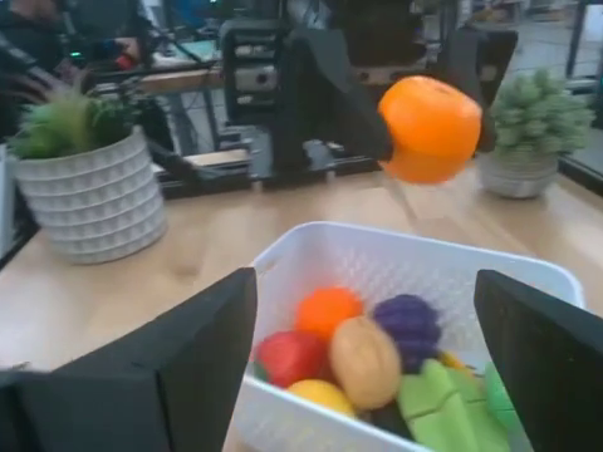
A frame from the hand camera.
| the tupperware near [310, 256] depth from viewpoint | 12.7 inches |
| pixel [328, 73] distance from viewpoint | 8.1 inches |
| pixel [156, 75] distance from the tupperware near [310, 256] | 71.5 inches |
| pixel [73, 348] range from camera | 14.2 inches |
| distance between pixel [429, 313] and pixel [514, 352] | 7.8 inches |
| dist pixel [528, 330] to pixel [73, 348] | 14.9 inches |
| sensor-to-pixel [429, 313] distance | 10.9 inches |
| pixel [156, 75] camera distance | 73.5 inches |
